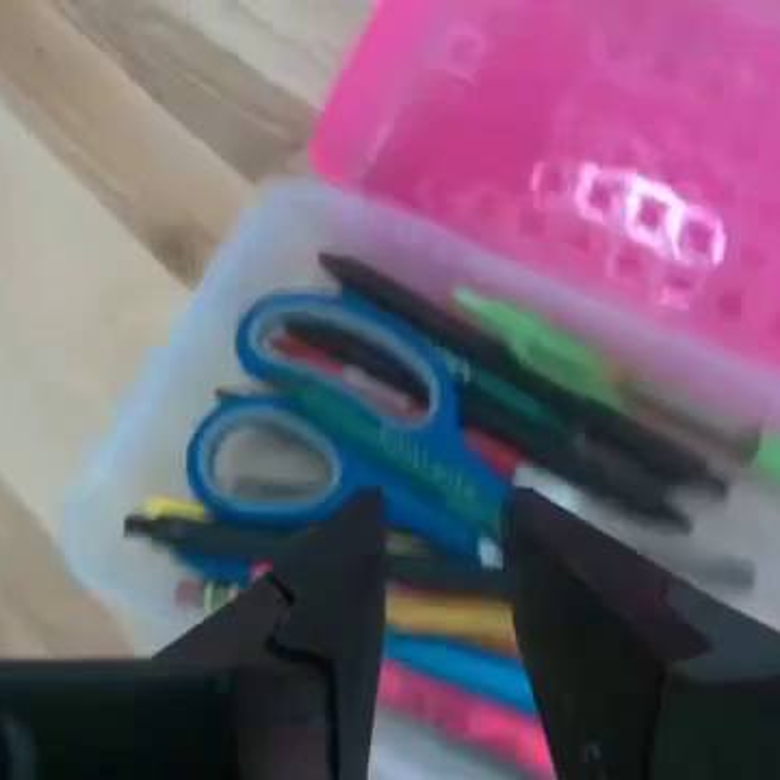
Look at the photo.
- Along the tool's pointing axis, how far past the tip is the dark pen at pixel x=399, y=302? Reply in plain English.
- Roughly 12.6 centimeters ahead of the tips.
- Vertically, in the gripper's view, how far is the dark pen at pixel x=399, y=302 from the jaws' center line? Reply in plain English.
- Estimate: 0.4 centimeters up.
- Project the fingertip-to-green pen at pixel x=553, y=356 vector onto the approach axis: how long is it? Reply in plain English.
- Approx. 11.2 centimeters.
